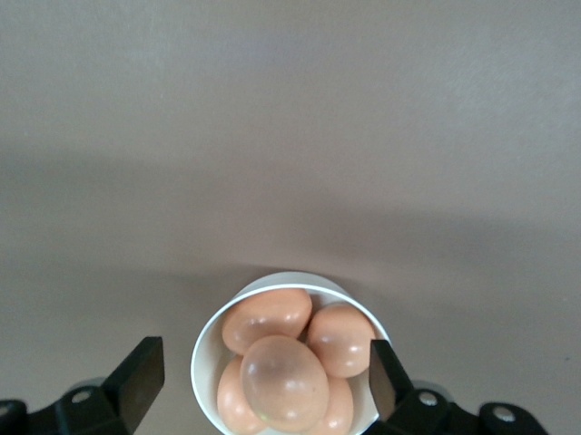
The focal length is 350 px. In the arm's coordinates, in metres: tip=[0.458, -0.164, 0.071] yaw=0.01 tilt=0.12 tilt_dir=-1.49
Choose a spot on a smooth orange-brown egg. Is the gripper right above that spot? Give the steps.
Smooth orange-brown egg: at (279, 312)
Where the gripper would land: (272, 302)
Offset right in the image ≈ 0.004 m
Offset up in the image ≈ -0.006 m
Image right, in the arm's axes = (cos(yaw), sin(yaw)) = (cos(0.01), sin(0.01)) = (1.000, 0.010)
Image up, in the arm's axes = (-sin(yaw), cos(yaw)) = (-0.010, 1.000)
Move = offset right * image right + offset up * image up = 0.004 * (1.000, 0.010) + (-0.006) * (-0.010, 1.000) = (0.004, -0.006) m
Goal = tip + move = (0.458, -0.164) + (0.004, -0.006) = (0.462, -0.170) m
Length of the move = sqrt(0.004^2 + (-0.006)^2) = 0.007 m
Lined up (within 0.02 m)? 0.007 < 0.02, so yes
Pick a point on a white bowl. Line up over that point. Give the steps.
White bowl: at (211, 357)
Where the gripper would land: (272, 302)
Offset right in the image ≈ -0.040 m
Offset up in the image ≈ -0.041 m
Image right, in the arm's axes = (cos(yaw), sin(yaw)) = (cos(0.01), sin(0.01)) = (1.000, 0.010)
Image up, in the arm's axes = (-sin(yaw), cos(yaw)) = (-0.010, 1.000)
Move = offset right * image right + offset up * image up = -0.040 * (1.000, 0.010) + (-0.041) * (-0.010, 1.000) = (-0.040, -0.041) m
Goal = tip + move = (0.458, -0.164) + (-0.040, -0.041) = (0.418, -0.205) m
Length of the move = sqrt((-0.040)^2 + (-0.041)^2) = 0.057 m
Lined up already (within 0.02 m)? 0.057 >= 0.02, so no
